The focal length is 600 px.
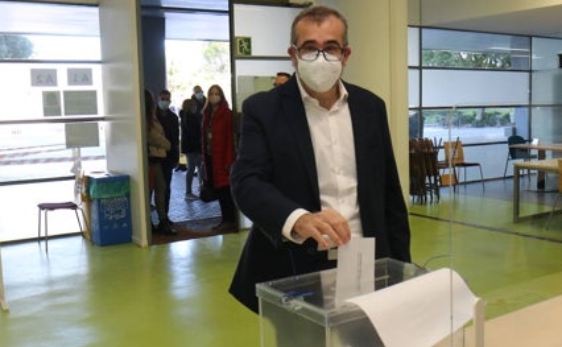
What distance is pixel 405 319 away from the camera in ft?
3.68

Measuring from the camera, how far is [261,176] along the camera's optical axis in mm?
1691

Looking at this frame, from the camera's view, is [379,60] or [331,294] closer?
[331,294]

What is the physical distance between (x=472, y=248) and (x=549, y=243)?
697mm

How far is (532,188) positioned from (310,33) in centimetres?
127

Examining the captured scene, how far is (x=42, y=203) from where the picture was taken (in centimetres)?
621

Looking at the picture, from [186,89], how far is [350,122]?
10981 mm

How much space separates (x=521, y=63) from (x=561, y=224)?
8723 mm

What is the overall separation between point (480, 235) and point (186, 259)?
4.26 metres

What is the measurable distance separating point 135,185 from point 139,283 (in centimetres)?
154

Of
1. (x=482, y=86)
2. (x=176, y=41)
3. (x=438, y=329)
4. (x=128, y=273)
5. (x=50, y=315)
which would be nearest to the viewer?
(x=438, y=329)

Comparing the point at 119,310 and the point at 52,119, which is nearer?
the point at 119,310

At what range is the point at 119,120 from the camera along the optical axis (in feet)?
21.4

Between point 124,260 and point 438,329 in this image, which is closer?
point 438,329

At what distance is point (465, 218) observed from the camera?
5.44ft

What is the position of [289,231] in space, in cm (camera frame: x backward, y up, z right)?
(-144, -14, 2)

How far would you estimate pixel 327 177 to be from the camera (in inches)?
68.5

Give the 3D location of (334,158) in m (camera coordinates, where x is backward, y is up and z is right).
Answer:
(-1.75, 0.04, 0.16)

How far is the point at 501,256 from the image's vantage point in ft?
6.79

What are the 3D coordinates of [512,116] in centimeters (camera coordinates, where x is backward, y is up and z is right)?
(-281, 28, 113)

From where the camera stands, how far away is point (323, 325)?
3.73ft

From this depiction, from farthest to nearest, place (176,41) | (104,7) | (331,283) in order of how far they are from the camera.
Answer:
(176,41) > (104,7) > (331,283)

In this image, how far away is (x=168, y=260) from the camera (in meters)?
5.69
